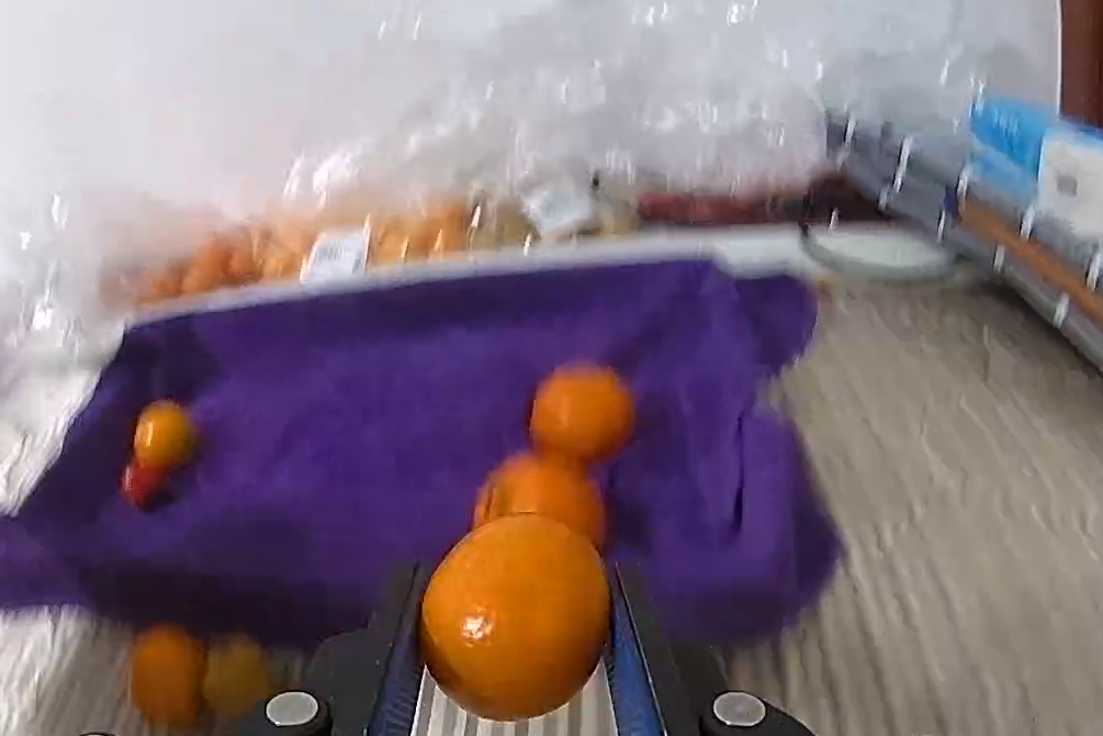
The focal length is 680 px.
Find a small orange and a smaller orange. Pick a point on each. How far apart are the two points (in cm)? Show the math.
Small orange: at (516, 611), depth ≈ 9.6 cm
Smaller orange: at (584, 408), depth ≈ 25.4 cm
Gap across the image ≈ 3.9 cm
Depth gap = 25.4 − 9.6 = 15.8 cm
Straight-line distance = √(gap across the image² + depth gap²) = √(3.9² + 15.8²) = 16.3 cm
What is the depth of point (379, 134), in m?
0.482
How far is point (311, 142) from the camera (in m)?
0.497
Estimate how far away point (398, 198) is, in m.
0.462
